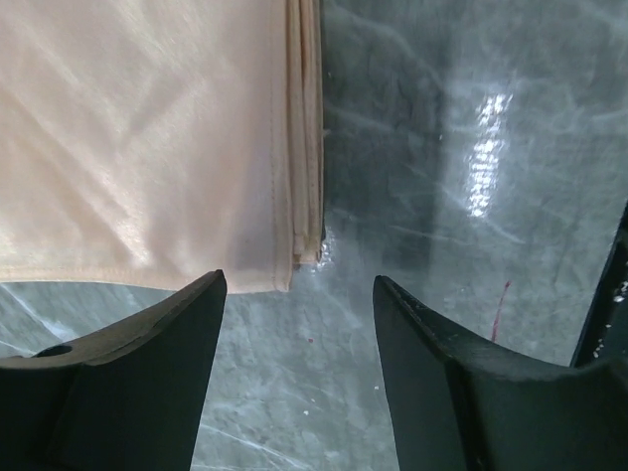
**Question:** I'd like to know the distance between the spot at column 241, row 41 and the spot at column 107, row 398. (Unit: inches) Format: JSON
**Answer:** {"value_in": 4.6}

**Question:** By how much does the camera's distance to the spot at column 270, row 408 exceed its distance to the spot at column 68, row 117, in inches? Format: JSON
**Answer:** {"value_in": 2.1}

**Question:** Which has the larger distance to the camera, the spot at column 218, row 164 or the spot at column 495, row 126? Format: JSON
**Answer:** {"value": "spot at column 218, row 164"}

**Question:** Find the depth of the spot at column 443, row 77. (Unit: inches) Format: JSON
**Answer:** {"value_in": 5.0}

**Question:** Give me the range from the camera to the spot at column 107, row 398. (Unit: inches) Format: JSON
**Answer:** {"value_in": 2.6}

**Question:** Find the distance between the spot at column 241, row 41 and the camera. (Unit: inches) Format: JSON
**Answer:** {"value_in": 5.2}

